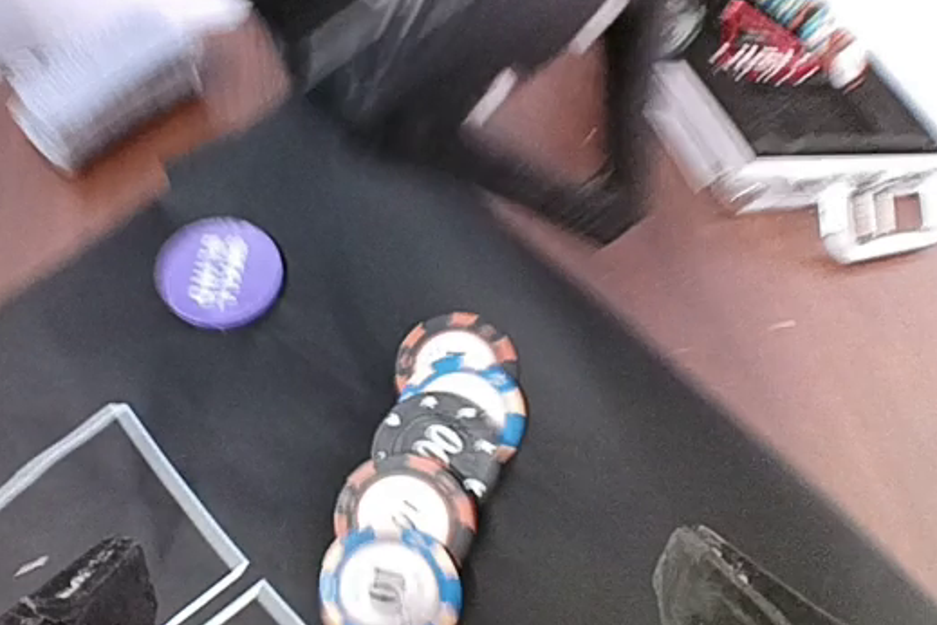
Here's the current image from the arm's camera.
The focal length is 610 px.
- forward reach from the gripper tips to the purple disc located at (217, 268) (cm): 14.4
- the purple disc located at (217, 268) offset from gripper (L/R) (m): 0.070 left
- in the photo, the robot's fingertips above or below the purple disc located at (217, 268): below
